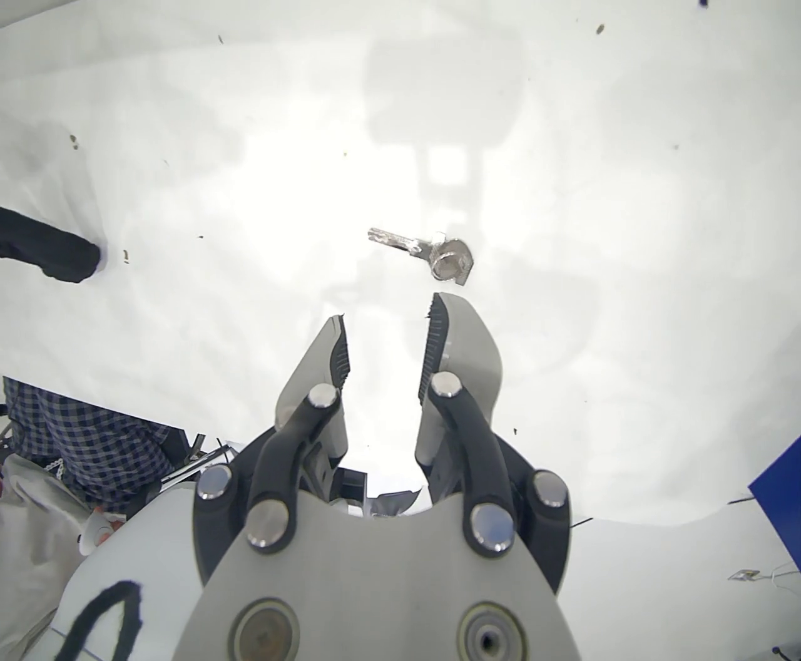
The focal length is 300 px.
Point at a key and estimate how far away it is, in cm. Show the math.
Pixel: (426, 253)
Opposite edges: (375, 242), (472, 265)
Size in pixels = sqrt((472 - 375)^2 + (265 - 242)^2) = 100 px
True size: about 6.0 cm
Distance from the camera = focal length * true size / size in pixels = 300 * 6.0 / 100 = 18.0 cm
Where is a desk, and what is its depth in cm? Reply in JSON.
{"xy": [564, 156], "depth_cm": 13.9}
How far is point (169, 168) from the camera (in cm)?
18.3
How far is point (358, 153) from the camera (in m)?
0.159
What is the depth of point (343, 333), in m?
0.118
